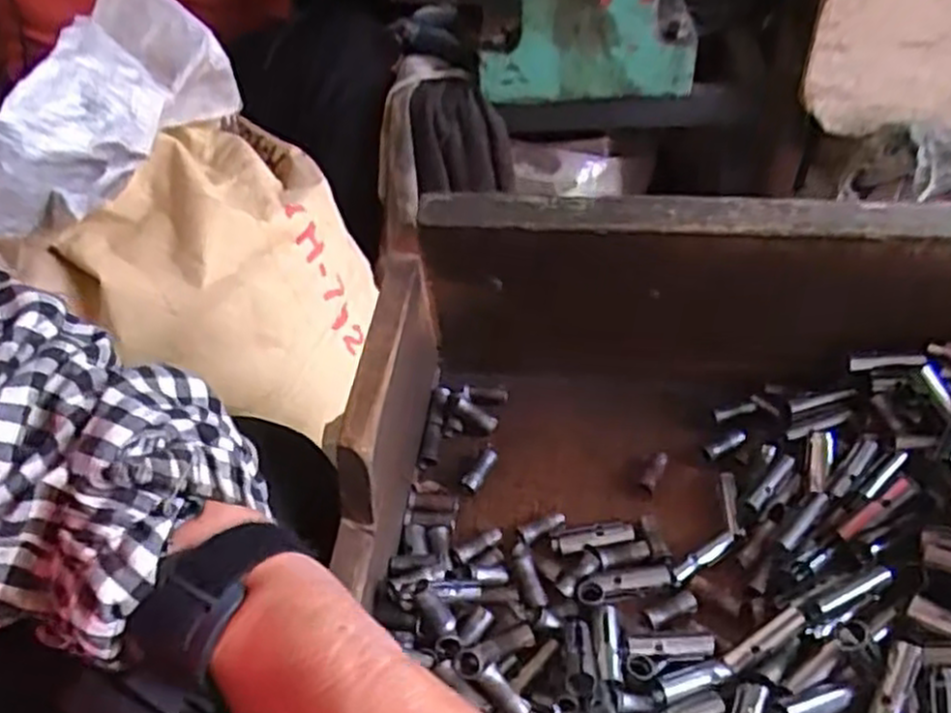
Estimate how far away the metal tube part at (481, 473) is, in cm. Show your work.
Endpoints: (494, 449), (464, 492)
Physical size ~ 2.8 cm
Apparent size = sqrt((494 - 464)**2 + (492 - 449)**2) = 52 px
Focal length ~ 780 px
Distance from the camera = focal length * physical size / apparent size = 780 * 2.8 / 52 = 42.0 cm
